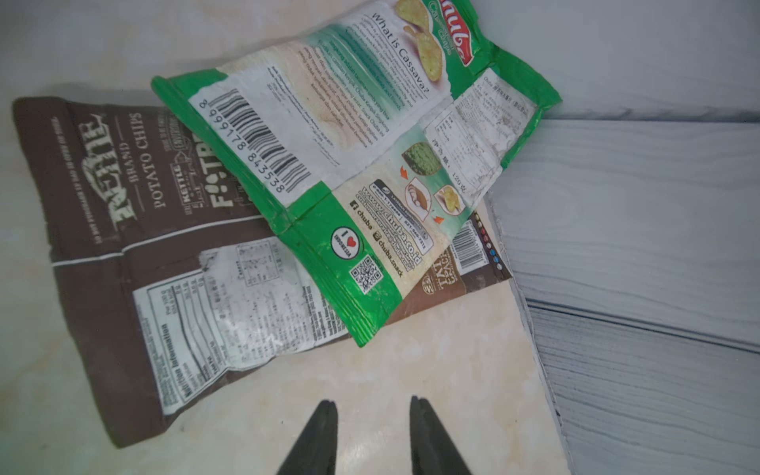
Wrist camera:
Ignoring the half of the frame that the part of the brown bag at (165, 247) is missing from, which half remains to look at, right or left? -> left
Scanning sideways across the image, starting from which edge, right or left, would the brown bag at (165, 247) turn up sooner? -> left
